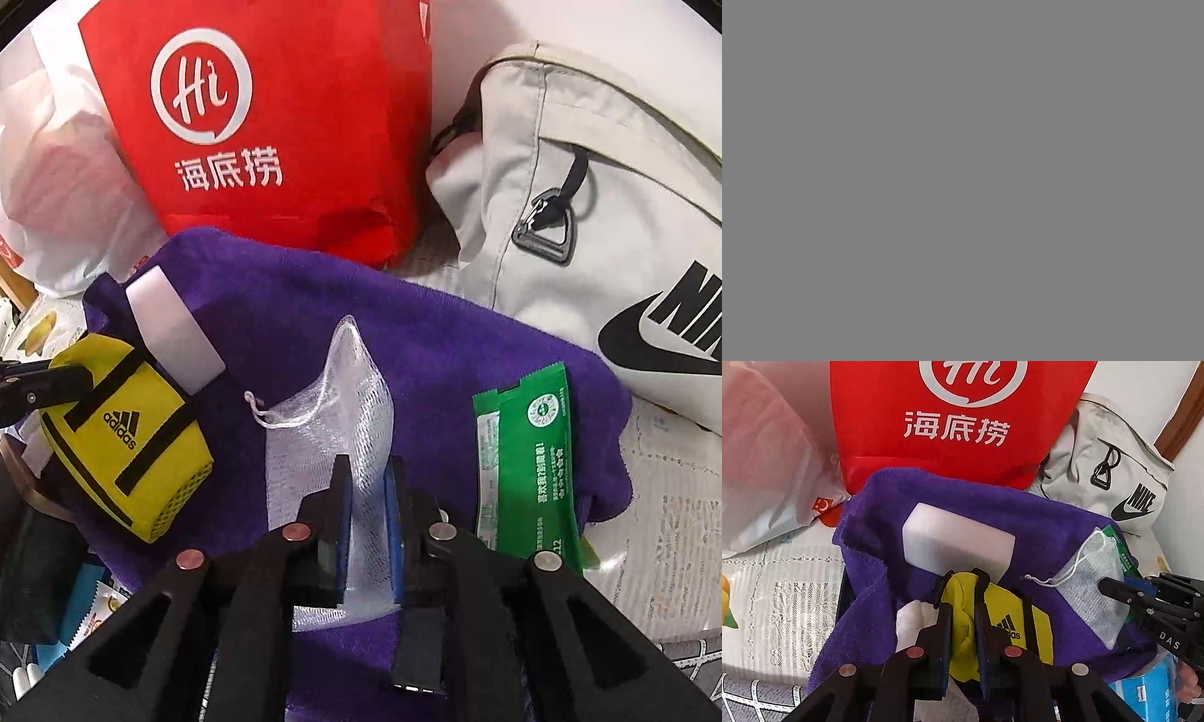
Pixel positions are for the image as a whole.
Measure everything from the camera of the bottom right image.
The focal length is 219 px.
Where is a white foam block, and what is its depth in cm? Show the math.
Location: (958, 538)
Edges: (902, 529), (1008, 566)
Apparent span = √((1008 − 902)² + (566 − 529)²) = 112 px
True span ≈ 8.1 cm
Depth = focal length × true span ÷ apparent span = 219 × 8.1 ÷ 112 = 15.8 cm
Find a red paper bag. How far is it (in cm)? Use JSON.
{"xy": [966, 396], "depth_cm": 14.6}
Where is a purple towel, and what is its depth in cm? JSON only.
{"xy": [1037, 527], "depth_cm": 25.2}
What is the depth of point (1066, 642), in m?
0.184
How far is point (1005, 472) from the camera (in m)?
0.229
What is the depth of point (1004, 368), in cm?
12.4
